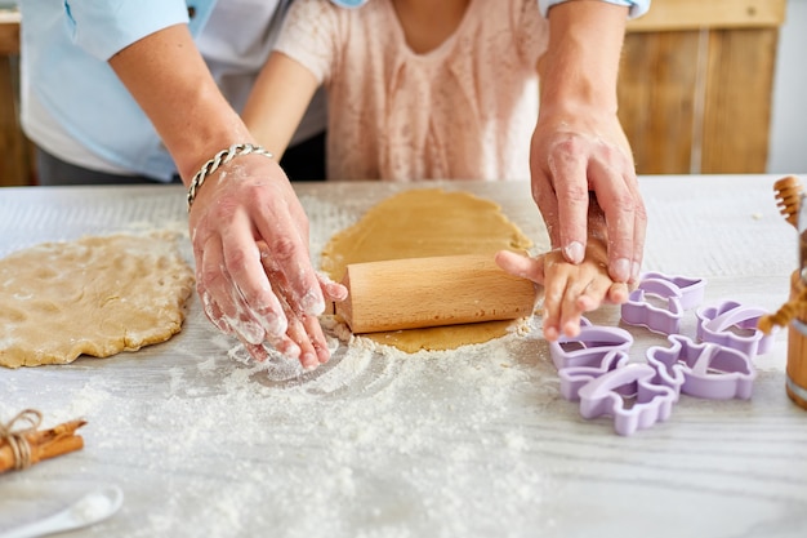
Q1. Check whether the plastic cookie cutter near column 703, row 369 lies at a greater depth than the raw dough near column 419, row 240. Yes or no?
A1. no

Q2. I want the one farther from the camera, the wooden rolling pin near column 431, row 293 or the spot at pixel column 499, row 45.
A2. The spot at pixel column 499, row 45 is further.

Q3. hey which is further back, the spot at pixel column 330, row 194 or the spot at pixel column 23, row 343
A3. The more distant is the spot at pixel column 330, row 194.

